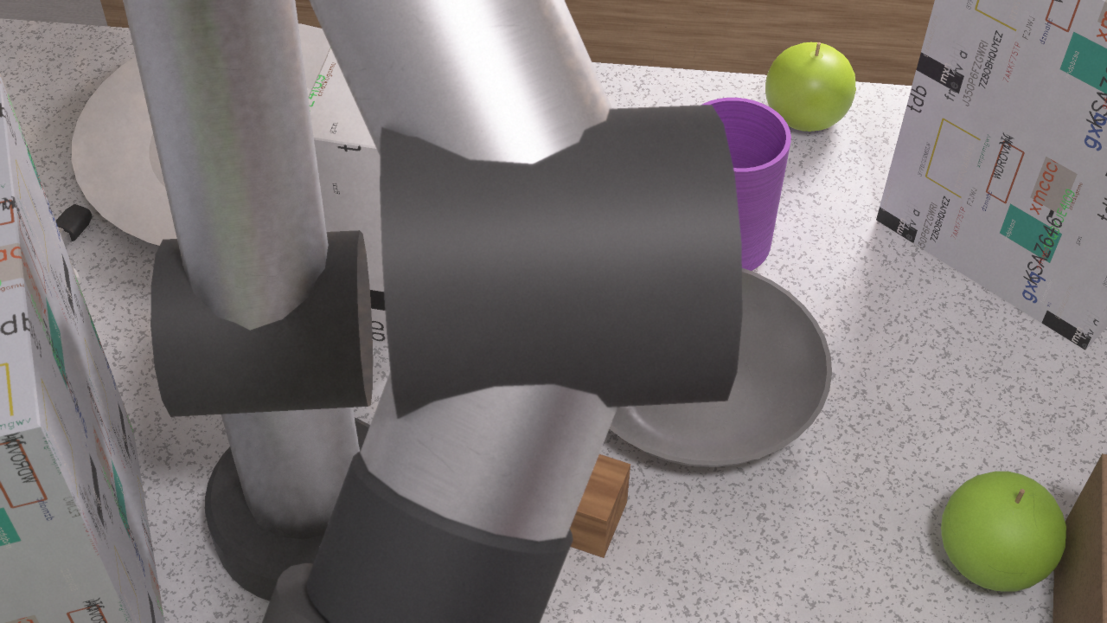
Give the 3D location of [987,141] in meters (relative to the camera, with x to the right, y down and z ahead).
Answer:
(0.258, -0.101, 0.853)

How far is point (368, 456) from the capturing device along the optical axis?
0.398 meters

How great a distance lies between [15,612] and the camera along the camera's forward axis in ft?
1.950

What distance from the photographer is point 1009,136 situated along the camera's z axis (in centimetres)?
83.8

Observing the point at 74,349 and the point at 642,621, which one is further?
the point at 642,621

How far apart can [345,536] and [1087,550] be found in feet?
1.553

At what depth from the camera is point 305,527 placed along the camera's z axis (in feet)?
2.469

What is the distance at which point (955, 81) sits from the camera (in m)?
0.844

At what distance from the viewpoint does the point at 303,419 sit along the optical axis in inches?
26.89

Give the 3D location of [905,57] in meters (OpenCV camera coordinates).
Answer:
(0.338, -0.244, 1.378)

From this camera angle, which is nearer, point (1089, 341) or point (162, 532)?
point (162, 532)

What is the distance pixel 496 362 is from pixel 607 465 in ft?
1.402

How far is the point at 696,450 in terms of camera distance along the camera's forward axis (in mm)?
833

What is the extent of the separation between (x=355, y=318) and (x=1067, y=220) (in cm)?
44.6

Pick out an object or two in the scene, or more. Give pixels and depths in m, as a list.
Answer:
- plug [73,222]: 0.937 m

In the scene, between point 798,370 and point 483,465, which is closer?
point 483,465

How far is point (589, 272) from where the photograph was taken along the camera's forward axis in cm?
36.1

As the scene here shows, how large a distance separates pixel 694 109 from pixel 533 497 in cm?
11.4
